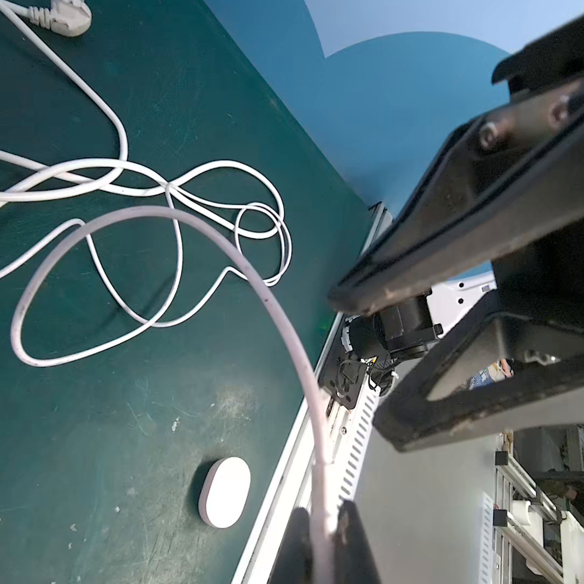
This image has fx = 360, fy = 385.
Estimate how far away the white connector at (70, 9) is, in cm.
34.5
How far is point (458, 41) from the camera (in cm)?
50.0
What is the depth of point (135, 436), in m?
0.32
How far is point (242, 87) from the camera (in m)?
0.54
